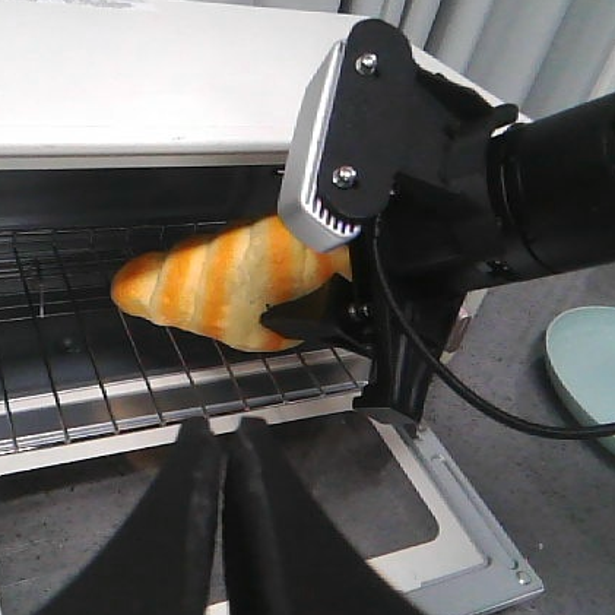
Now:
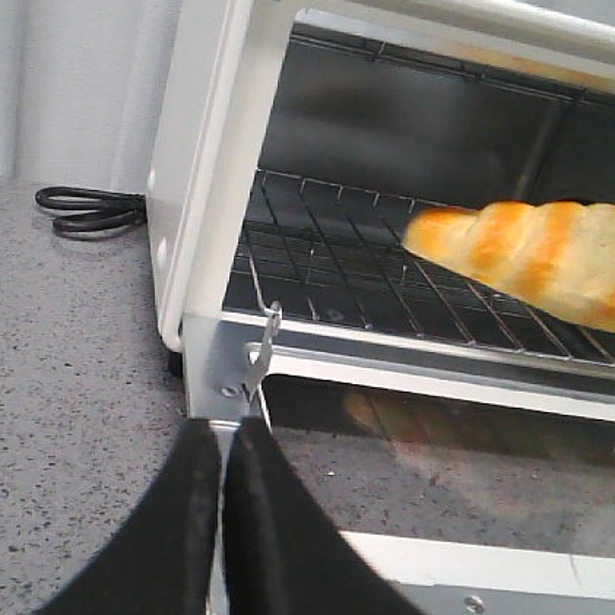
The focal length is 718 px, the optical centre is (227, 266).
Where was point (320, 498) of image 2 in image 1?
[56, 571]
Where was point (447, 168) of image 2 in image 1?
hidden
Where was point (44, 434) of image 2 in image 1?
out of view
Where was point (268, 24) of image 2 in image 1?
out of view
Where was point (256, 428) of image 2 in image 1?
on the gripper
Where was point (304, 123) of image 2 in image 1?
hidden
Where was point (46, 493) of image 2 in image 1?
out of view
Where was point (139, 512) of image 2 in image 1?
on the gripper
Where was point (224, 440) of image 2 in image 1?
on the gripper
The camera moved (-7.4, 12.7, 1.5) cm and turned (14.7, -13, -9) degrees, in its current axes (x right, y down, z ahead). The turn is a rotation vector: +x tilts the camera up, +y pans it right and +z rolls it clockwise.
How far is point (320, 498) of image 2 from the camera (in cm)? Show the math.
Match in image 1: (56, 571)
Lens distortion: small
With the camera's turn undone = (56, 571) rotated by (-14.7, 13, 9) degrees = (143, 780)
Shift in y = 780 - 498 = 282 px
Pixels from centre = 780 - 266 = 514 px
Depth = (focal length * move down - pixels from centre * move ahead) / shift = (718 * 12.7 - 514 * 1.5) / 282 = (9118.6 - 771) / 282 = 8347.6 / 282 = 29.6 cm
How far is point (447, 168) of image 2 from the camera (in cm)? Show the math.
Match in image 1: hidden, so can't triangulate
Depth by eye: about 53.4 cm
